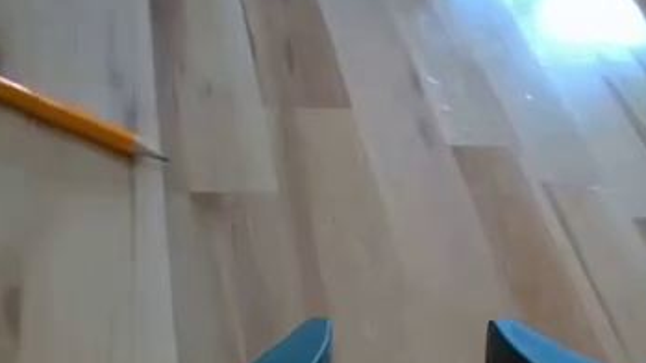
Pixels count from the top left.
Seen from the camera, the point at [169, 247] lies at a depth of 0.20 m.
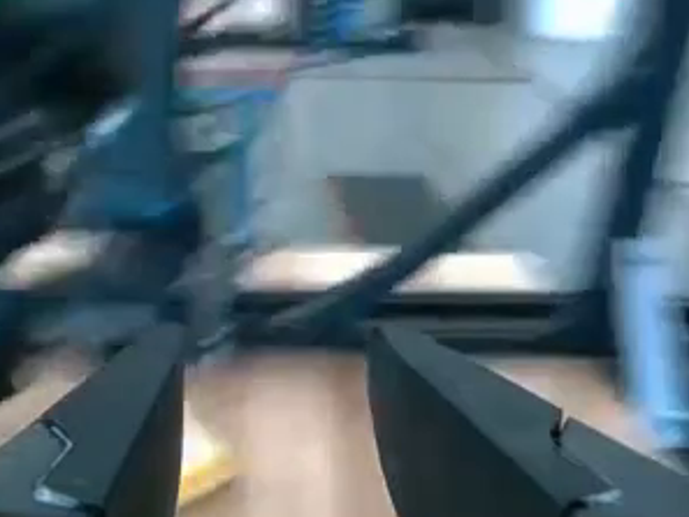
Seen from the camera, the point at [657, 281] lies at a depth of 0.61 m.
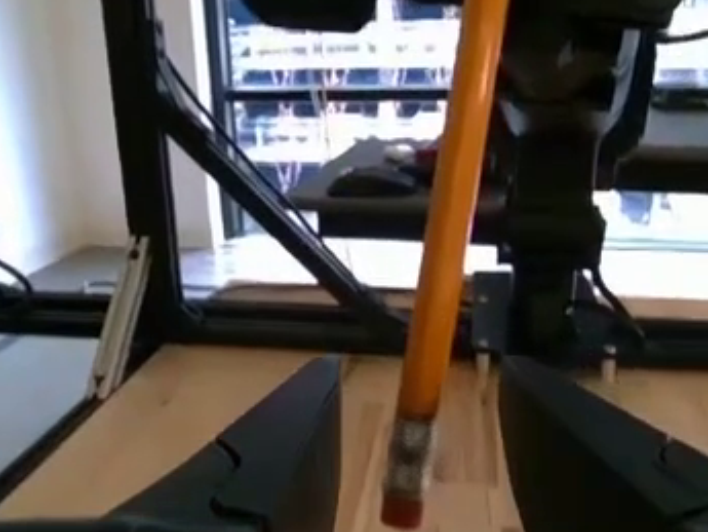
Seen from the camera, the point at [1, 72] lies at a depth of 3.12 m.
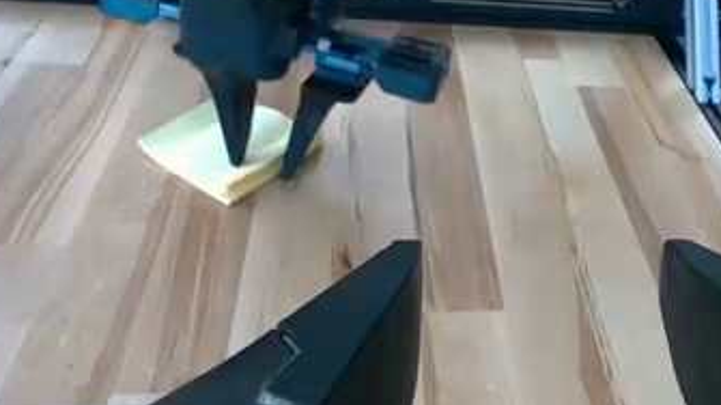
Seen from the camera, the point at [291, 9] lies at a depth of 0.35 m.
